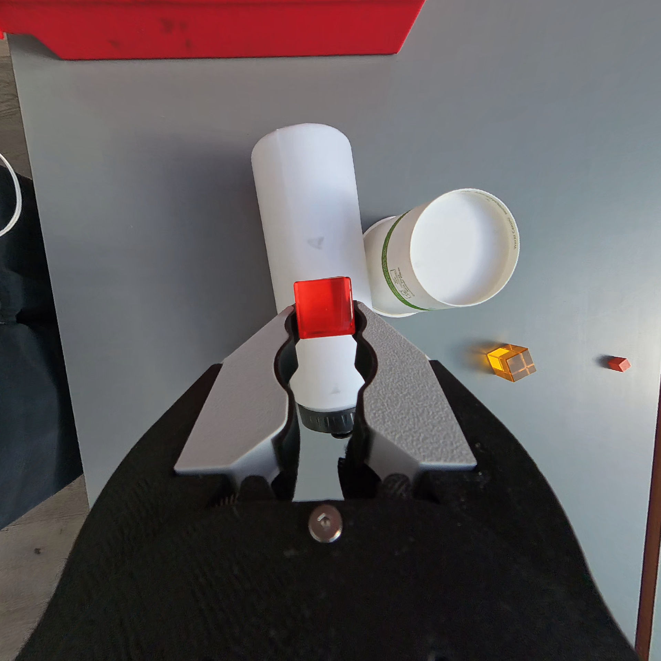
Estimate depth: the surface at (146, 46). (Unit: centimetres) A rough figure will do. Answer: 20cm
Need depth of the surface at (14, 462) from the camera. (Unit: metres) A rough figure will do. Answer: 0.23m
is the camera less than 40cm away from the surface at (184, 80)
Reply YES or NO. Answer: YES
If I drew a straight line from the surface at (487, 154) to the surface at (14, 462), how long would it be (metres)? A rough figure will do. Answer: 0.48m
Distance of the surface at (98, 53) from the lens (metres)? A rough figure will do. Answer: 0.21m
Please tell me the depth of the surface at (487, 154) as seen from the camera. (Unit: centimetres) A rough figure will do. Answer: 25cm
